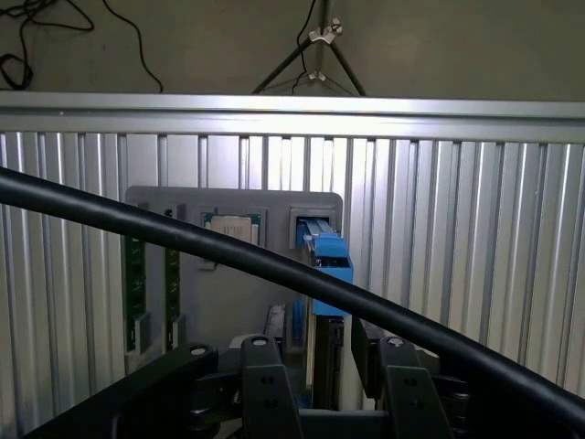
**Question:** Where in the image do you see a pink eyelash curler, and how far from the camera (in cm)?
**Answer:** I can't spot any pink eyelash curler.

